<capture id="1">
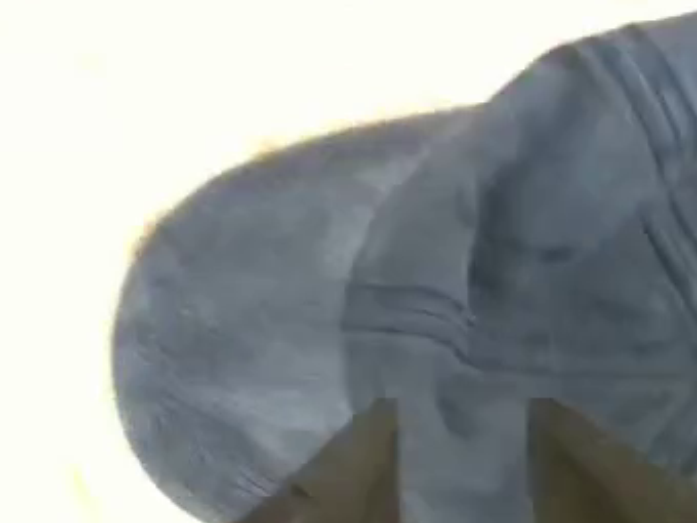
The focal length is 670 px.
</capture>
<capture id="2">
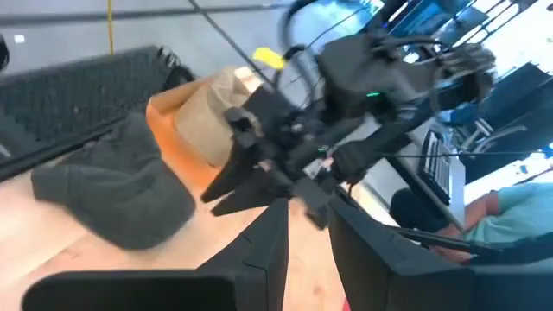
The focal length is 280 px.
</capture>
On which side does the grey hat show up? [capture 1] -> right
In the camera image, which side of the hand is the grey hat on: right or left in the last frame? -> left
